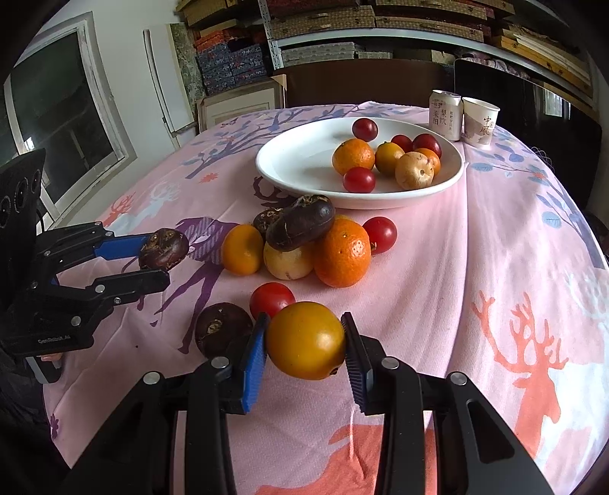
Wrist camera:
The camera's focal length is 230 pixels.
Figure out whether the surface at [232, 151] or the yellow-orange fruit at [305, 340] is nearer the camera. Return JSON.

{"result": "yellow-orange fruit at [305, 340]"}

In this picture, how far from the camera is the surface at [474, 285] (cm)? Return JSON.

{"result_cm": 14.1}

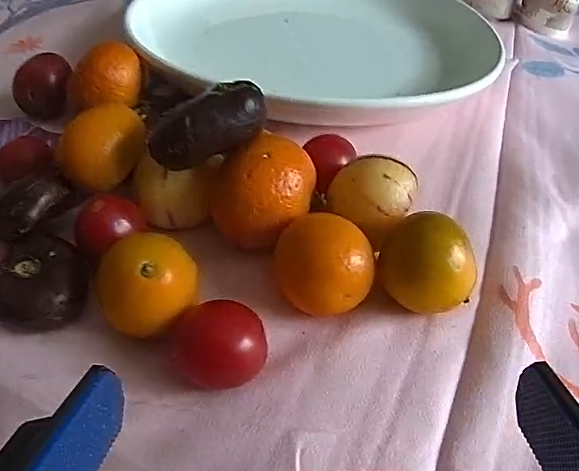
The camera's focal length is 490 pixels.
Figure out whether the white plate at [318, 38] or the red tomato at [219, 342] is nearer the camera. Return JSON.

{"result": "red tomato"}

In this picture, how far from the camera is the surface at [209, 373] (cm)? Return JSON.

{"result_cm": 15.0}

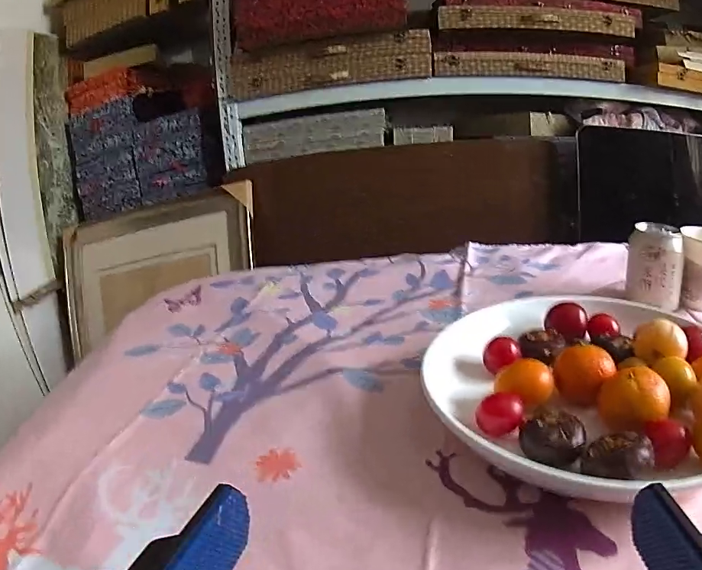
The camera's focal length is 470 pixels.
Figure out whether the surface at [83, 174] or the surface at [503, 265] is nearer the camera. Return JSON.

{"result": "surface at [503, 265]"}

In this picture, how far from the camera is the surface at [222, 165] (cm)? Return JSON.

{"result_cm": 135.1}

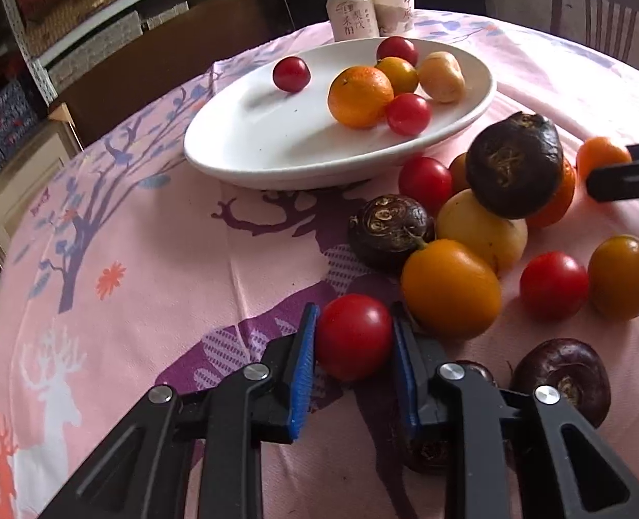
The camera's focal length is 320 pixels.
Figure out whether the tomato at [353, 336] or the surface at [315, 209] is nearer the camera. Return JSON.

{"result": "tomato at [353, 336]"}

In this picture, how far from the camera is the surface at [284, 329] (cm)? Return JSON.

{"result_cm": 14.7}

